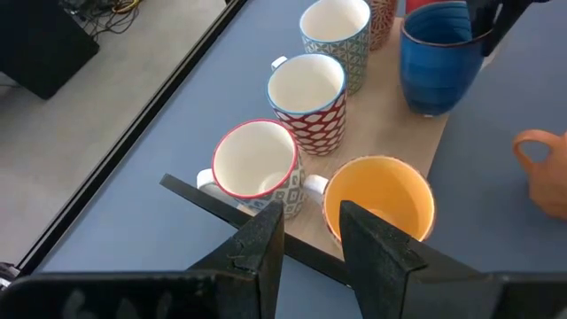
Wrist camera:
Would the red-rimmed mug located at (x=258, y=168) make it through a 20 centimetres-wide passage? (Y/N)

Y.

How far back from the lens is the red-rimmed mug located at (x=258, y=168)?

0.332 metres.

